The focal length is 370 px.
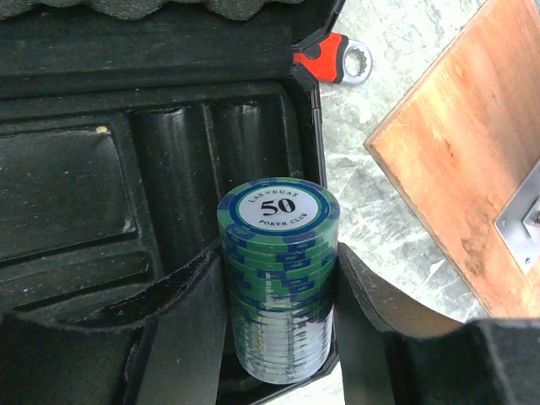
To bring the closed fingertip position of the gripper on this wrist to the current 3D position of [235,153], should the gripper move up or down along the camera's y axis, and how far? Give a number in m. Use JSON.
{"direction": "up", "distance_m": 0.050}

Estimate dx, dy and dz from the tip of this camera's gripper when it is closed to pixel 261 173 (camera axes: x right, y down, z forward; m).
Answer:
(-0.012, -0.038, 0.094)

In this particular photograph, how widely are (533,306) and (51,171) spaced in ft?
1.701

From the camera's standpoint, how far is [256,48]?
0.188 meters

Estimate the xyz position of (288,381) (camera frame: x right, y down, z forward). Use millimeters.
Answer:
(7, 68, 136)

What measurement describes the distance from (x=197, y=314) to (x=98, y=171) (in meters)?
0.167

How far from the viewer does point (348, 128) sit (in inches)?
11.29

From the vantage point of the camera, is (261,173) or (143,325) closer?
(143,325)

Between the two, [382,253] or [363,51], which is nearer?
[363,51]

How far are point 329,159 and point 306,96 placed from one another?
81mm

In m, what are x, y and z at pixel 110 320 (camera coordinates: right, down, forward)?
(-0.030, 0.022, 0.071)

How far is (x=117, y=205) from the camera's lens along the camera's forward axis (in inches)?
8.87

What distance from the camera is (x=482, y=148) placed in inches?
13.07

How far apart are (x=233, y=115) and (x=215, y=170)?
0.122 ft

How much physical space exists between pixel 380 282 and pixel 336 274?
0.022m

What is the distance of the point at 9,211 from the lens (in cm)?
20.6

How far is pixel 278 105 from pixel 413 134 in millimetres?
136

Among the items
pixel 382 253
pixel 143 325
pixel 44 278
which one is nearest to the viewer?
pixel 143 325

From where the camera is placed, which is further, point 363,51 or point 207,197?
point 363,51

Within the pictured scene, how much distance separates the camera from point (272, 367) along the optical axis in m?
0.133

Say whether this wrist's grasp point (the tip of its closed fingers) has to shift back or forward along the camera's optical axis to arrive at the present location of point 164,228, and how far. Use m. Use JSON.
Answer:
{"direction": "forward", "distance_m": 0.081}

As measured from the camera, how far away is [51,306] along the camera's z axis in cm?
21.4

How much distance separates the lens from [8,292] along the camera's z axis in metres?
0.211

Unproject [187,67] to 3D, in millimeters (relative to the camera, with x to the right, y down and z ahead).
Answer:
(-39, -65, 178)

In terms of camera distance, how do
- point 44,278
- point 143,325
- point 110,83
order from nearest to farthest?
point 143,325 < point 110,83 < point 44,278

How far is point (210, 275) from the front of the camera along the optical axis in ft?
0.348

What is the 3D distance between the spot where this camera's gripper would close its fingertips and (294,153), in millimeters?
96
